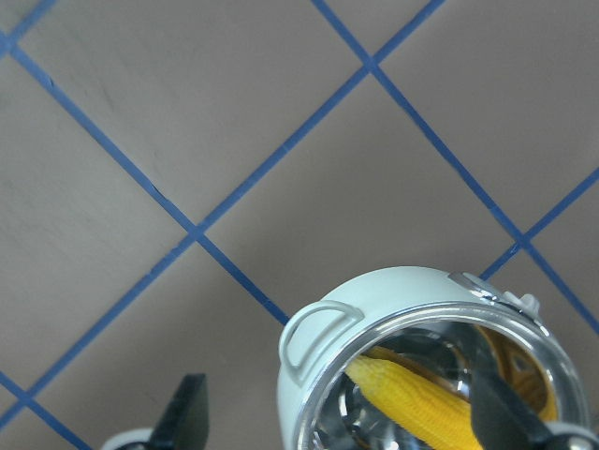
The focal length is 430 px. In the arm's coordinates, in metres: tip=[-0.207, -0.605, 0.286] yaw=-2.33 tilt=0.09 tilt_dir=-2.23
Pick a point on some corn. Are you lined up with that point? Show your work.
Corn: pixel (421, 407)
Spot straight below the gripper: (288, 257)
Gap right in the image ~ 0.105 m
Gap up in the image ~ -0.114 m
Image right, in the arm's axes = (cos(yaw), sin(yaw)) = (cos(-2.33), sin(-2.33)) = (-0.688, -0.725)
Image up, in the arm's axes = (-sin(yaw), cos(yaw)) = (0.725, -0.688)
Move = gap right * image right + gap up * image up = 0.105 * (-0.688, -0.725) + (-0.114) * (0.725, -0.688) = (-0.155, 0.002) m
Target = tip + move = (-0.207, -0.605) + (-0.155, 0.002) = (-0.362, -0.603) m
Distance to move = sqrt((-0.155)**2 + 0.002**2) = 0.155 m
Lined up (within 0.02 m)? 0.155 >= 0.02, so no
